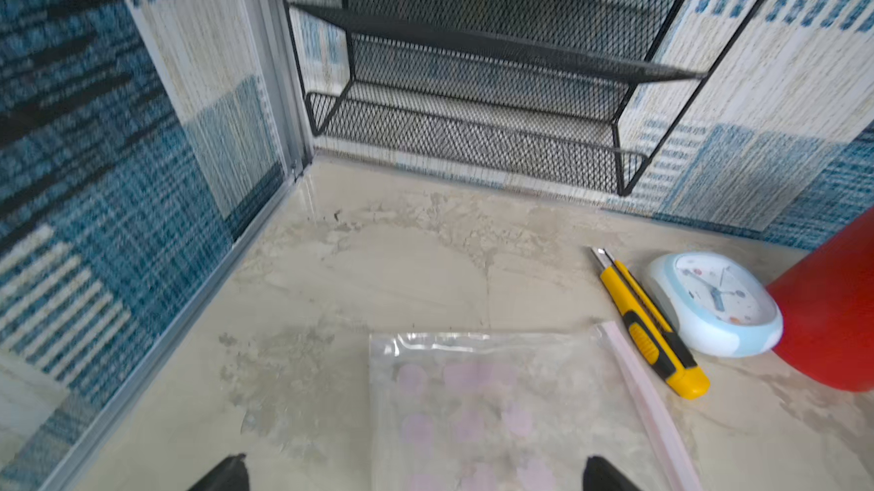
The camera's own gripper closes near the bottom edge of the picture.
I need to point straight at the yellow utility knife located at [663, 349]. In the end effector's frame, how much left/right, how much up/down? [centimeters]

The gripper should go 21.6 centimetres to the right and 8.6 centimetres down.

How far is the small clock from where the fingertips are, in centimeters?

I estimate 34.5 centimetres.

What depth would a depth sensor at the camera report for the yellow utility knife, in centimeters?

Maybe 28.7 centimetres.

